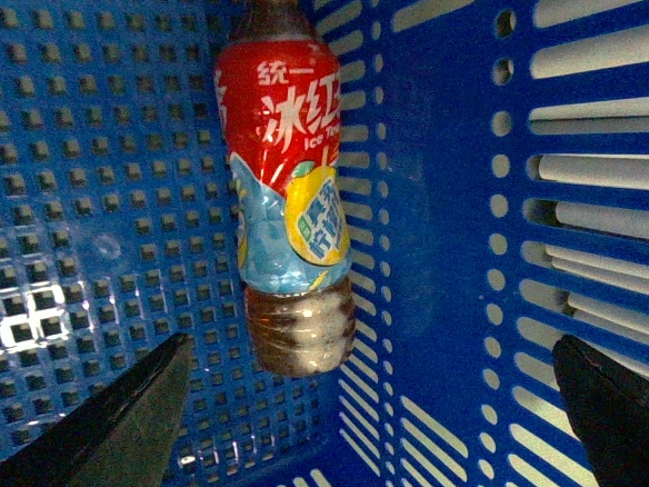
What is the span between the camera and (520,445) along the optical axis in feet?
0.586

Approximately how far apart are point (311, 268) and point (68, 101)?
0.480 feet

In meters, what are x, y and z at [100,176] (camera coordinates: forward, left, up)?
(0.233, 0.117, 0.035)

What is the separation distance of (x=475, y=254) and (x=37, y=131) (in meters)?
0.213

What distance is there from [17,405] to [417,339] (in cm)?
21.5

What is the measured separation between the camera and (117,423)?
72 millimetres

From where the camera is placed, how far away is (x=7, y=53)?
0.681 feet

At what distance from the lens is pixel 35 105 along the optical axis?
8.47 inches

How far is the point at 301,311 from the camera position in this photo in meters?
0.234

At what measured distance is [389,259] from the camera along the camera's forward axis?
0.233m

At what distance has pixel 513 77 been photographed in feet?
0.483

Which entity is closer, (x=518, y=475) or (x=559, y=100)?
(x=559, y=100)

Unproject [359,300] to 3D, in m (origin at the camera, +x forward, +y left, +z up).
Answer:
(0.269, -0.021, -0.035)

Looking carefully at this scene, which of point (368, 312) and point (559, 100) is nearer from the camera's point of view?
point (559, 100)

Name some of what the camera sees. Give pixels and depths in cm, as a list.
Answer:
- blue plastic basket [77,147]: 22.6 cm
- iced-tea bottle [289,189]: 21.8 cm

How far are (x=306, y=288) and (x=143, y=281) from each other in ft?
0.315

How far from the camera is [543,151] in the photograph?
143 mm

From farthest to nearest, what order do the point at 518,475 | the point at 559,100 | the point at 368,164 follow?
the point at 368,164 > the point at 518,475 > the point at 559,100
